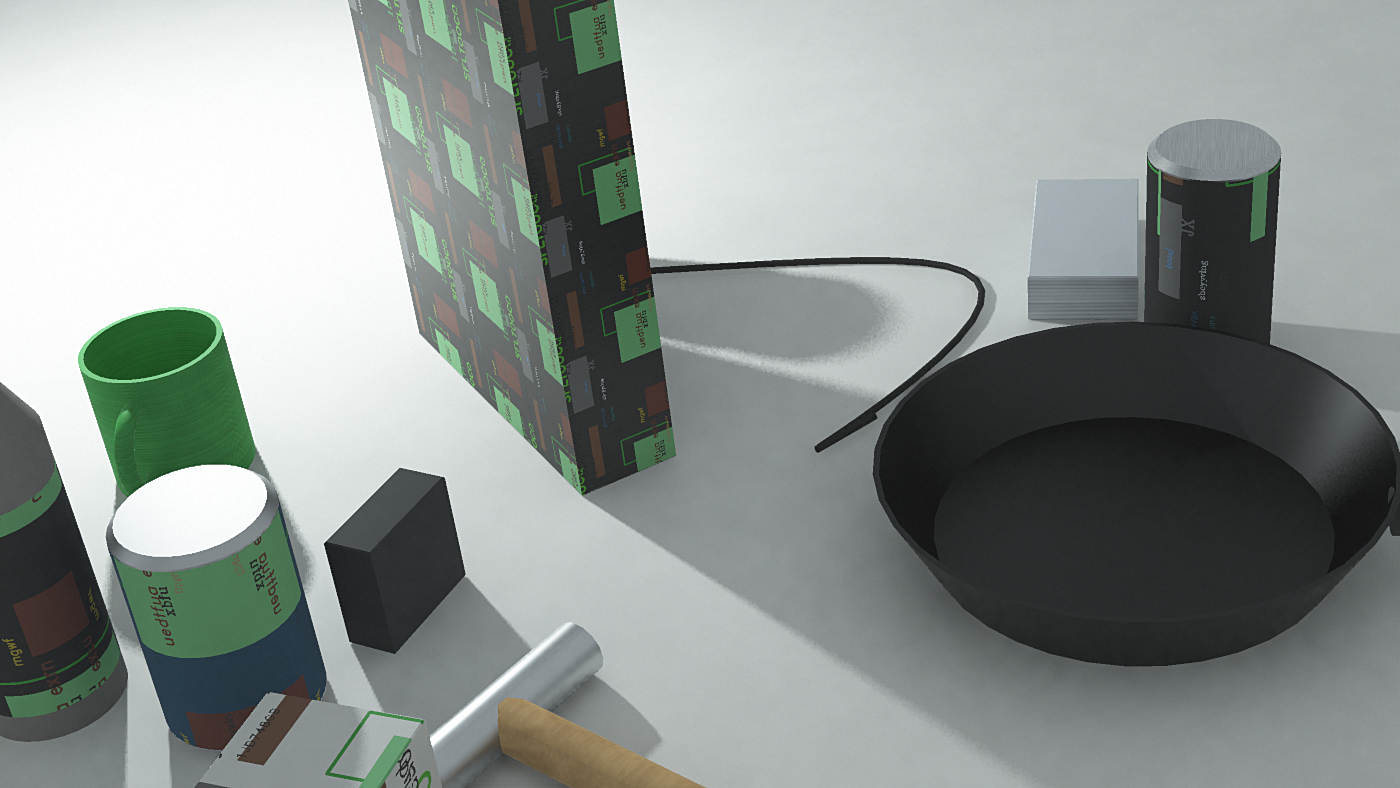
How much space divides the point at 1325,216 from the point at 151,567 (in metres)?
0.719

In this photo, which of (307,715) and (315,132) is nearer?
(307,715)

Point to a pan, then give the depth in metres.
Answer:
(1137, 488), 0.967 metres

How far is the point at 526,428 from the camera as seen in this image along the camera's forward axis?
105.7 centimetres

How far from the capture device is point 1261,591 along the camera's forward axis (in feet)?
2.928

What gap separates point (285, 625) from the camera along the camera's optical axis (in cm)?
86.2

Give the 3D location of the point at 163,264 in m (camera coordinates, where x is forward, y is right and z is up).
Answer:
(1.284, -0.348, 0.084)

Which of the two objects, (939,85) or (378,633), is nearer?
(378,633)

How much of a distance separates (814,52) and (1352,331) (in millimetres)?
520

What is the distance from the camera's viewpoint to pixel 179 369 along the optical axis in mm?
1016

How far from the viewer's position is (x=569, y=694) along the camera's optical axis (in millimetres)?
878

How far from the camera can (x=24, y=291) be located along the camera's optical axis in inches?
50.13

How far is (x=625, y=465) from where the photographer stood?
3.356 ft

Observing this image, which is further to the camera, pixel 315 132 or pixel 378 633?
pixel 315 132

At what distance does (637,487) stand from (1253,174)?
347mm

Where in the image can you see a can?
(1212, 227)

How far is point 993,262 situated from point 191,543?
53.7 cm

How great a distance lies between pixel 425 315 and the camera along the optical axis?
1147 mm

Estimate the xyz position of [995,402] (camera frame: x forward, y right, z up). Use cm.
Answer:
(101.0, 15.1, -0.4)
